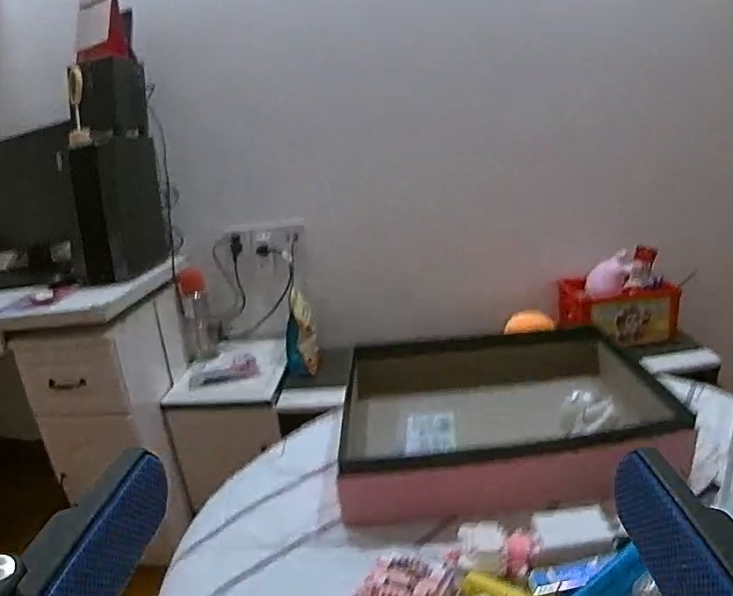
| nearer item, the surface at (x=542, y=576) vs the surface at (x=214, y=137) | The surface at (x=542, y=576) |
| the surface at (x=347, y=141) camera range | 4.8 ft |
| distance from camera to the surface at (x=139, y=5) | 4.5 ft |
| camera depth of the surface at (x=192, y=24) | 4.6 ft |
